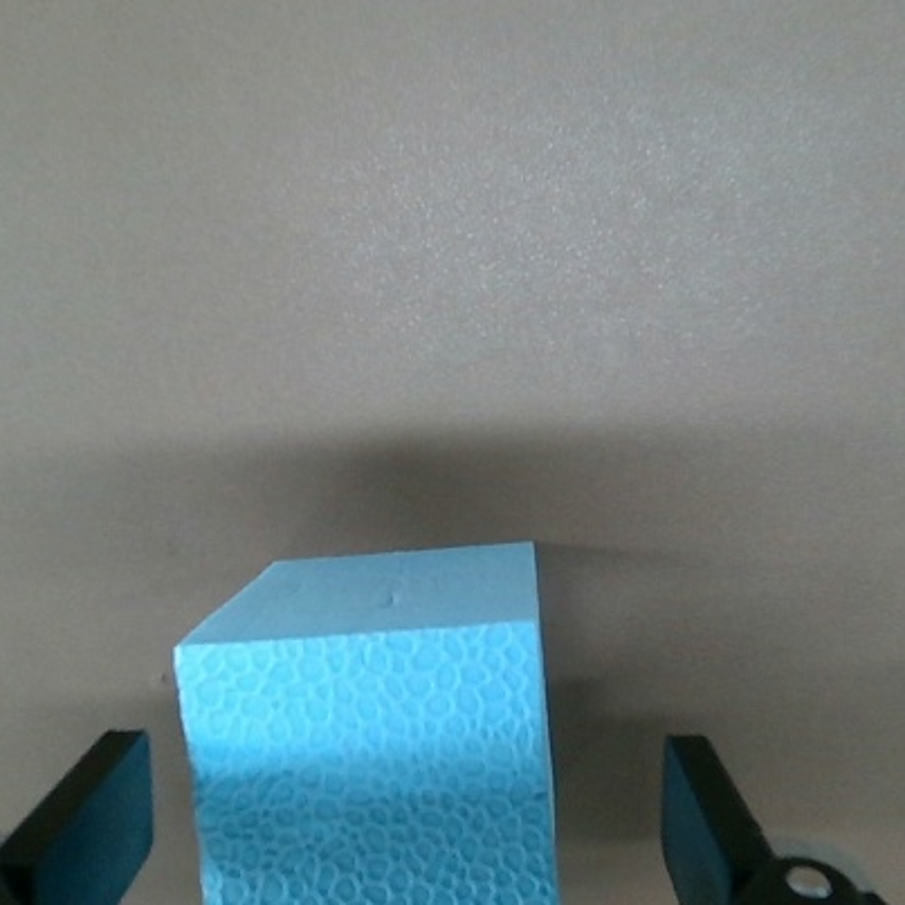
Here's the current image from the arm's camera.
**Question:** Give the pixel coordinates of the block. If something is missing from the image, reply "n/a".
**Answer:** (380, 762)

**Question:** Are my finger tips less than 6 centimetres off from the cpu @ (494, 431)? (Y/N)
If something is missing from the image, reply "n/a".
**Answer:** n/a

